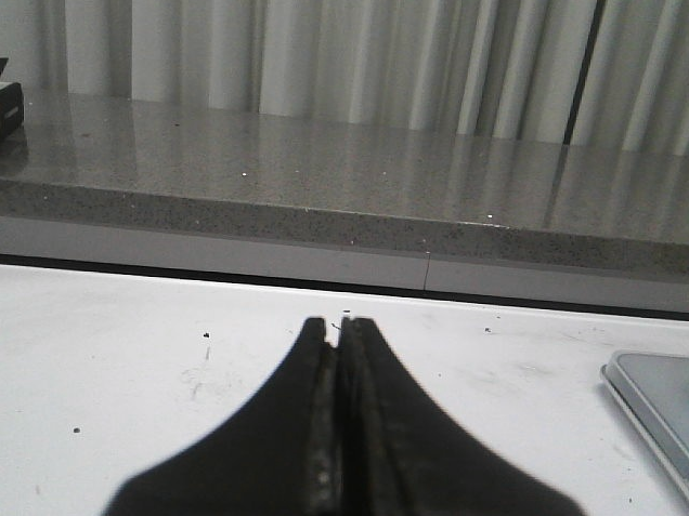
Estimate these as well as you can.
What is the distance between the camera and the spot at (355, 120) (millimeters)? around 1088 mm
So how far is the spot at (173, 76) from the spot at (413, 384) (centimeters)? around 109.2 cm
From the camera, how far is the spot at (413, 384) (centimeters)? around 9.0 cm
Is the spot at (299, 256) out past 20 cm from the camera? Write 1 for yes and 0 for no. 1
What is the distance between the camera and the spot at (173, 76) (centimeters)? around 105.1 cm
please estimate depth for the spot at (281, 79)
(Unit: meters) around 1.046 m
